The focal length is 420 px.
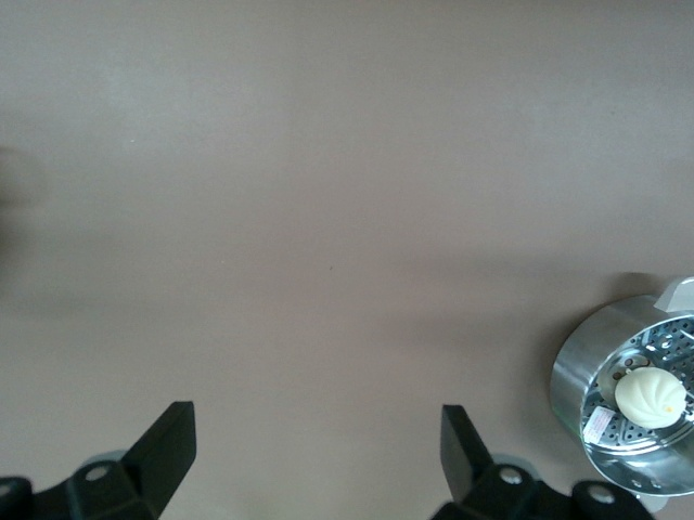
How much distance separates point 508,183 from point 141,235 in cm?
45.0

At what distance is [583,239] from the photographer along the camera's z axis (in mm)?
521

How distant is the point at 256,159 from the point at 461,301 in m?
0.308

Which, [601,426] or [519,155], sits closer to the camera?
[519,155]

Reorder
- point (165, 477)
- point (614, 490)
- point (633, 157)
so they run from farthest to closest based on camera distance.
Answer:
1. point (633, 157)
2. point (165, 477)
3. point (614, 490)

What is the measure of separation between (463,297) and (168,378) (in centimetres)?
40.4

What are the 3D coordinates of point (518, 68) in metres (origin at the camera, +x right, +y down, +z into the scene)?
(0.192, -0.219, 0.473)

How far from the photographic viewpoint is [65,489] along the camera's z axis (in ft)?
0.336

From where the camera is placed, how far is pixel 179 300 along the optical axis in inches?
20.97

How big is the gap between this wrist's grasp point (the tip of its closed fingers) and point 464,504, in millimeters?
81

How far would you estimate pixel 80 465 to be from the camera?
0.587 meters

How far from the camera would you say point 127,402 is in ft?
1.853

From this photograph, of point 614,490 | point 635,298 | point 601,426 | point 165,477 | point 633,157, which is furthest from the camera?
point 601,426

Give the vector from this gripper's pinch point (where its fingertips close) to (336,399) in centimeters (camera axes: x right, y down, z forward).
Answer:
(-0.7, 12.7, 40.5)

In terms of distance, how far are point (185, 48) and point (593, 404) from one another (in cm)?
68.5

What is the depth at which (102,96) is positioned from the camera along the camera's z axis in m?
0.473

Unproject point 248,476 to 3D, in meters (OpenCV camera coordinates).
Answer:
(-0.144, 0.306, 0.595)

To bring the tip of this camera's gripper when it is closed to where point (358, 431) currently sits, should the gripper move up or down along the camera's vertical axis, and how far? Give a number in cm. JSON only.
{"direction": "down", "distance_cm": 17.6}

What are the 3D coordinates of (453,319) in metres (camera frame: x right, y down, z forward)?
(0.135, 0.074, 0.543)

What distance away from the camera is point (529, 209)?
1.676 ft

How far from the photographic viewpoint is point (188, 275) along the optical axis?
1.722ft

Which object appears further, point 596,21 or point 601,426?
point 601,426

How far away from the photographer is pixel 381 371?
55.9 cm

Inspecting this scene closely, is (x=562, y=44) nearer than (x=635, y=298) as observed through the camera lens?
Yes

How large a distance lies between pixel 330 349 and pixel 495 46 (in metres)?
0.412

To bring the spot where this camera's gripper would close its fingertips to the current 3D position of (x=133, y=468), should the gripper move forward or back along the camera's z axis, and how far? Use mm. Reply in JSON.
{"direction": "back", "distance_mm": 51}

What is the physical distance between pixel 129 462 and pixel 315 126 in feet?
1.399
